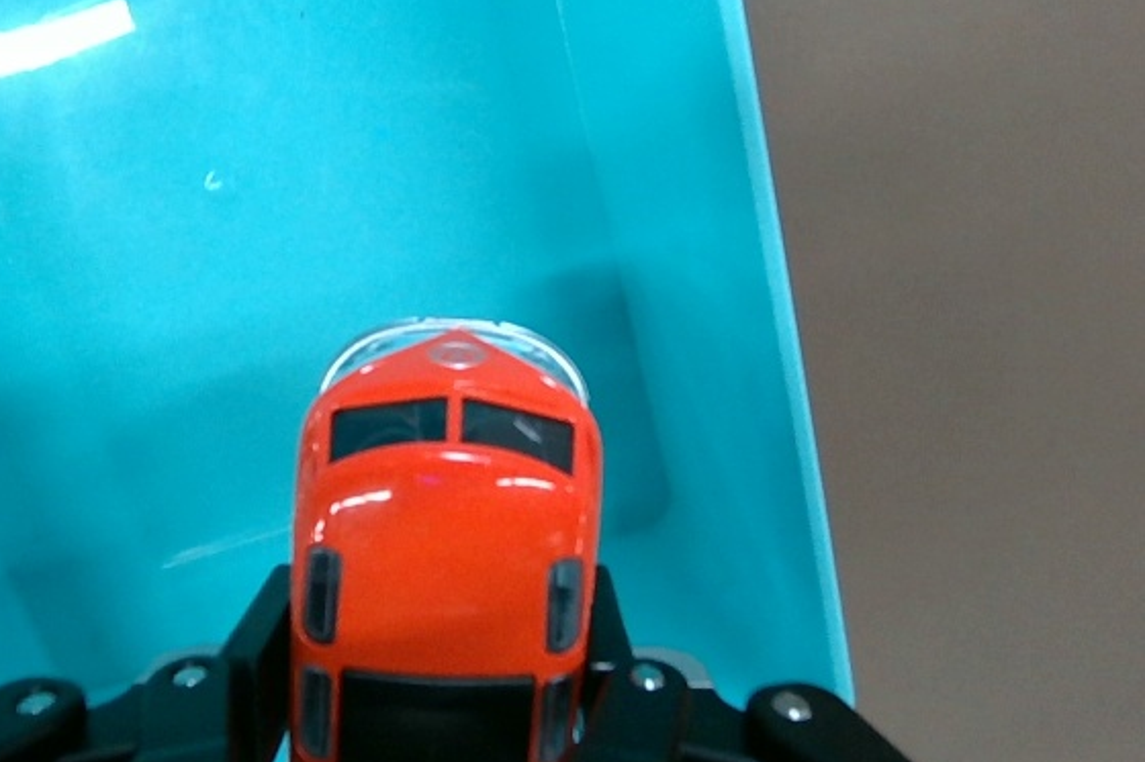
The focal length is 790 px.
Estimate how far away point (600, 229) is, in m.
0.250
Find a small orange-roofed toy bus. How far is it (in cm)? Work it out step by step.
Location: (446, 483)
Edges: (293, 563), (596, 563)
Apparent size = 596 - 293 = 303 px
Physical size ≈ 4.4 cm
Distance = focal length × physical size / apparent size = 790 × 4.4 / 303 = 11.5 cm
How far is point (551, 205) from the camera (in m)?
0.247
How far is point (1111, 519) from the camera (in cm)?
30.3
